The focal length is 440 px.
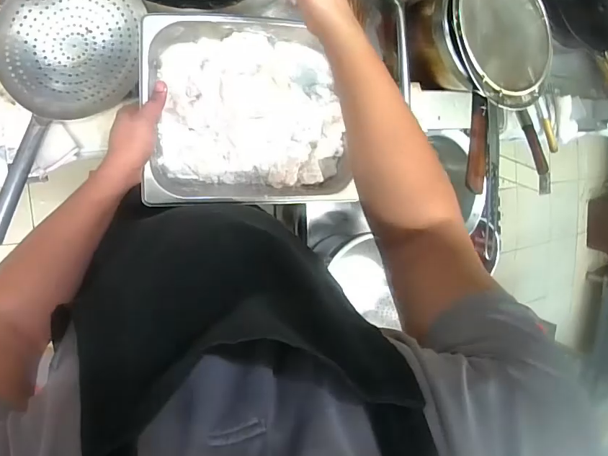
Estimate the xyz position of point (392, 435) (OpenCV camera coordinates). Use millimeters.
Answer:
(54, 110, 221)

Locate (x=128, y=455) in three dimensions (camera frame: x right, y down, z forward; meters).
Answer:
(-0.082, 0.119, 0.193)

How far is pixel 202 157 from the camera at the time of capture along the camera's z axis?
63.2 cm

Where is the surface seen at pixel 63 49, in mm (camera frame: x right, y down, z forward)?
(-380, -300, 606)

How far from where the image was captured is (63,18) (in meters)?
0.59

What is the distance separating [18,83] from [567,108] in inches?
46.78

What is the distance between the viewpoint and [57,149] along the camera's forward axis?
600 millimetres

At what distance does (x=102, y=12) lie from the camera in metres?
0.61

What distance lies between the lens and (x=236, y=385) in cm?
25.6

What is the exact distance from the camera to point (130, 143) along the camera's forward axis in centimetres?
50.8

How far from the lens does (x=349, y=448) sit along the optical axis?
21.1 centimetres

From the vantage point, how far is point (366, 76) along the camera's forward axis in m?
0.43

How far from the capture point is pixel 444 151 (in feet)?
3.88
